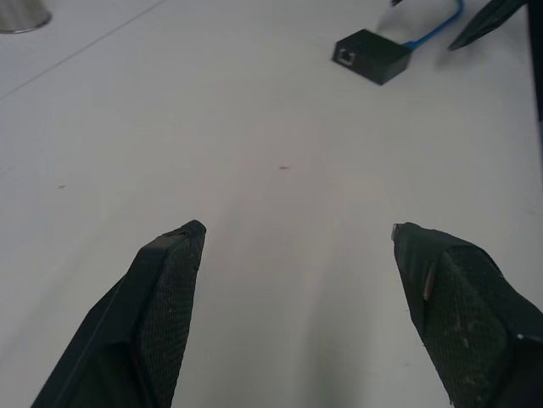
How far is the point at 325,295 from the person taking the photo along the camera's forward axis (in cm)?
16.5

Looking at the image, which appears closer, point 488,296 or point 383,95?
point 488,296

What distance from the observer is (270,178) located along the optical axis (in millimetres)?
217

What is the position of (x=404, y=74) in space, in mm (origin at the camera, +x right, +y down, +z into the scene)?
(125, -123, 313)

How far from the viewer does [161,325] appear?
0.07 m

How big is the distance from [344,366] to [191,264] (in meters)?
0.09

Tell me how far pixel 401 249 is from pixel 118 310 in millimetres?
74

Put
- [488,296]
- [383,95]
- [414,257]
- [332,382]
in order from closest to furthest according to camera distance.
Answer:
[488,296] < [414,257] < [332,382] < [383,95]

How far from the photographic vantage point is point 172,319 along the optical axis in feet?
0.24

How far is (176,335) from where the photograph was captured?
78 millimetres

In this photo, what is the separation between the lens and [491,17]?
0.28 meters

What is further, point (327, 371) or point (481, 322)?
point (327, 371)

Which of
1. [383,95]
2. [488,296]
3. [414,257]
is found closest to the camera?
[488,296]

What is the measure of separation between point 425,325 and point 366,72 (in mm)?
270

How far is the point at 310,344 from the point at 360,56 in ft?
0.83

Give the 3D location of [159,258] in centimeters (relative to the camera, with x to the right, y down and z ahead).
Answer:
(-2.4, 1.2, 7.2)

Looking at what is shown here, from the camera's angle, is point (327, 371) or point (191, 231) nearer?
point (191, 231)

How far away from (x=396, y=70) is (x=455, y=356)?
0.29m

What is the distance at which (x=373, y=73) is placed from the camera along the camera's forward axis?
0.30m

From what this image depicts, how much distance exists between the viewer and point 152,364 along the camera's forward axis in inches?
2.50

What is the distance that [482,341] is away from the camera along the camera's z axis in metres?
0.06

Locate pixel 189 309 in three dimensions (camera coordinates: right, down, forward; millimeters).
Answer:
(-22, 28, 89)
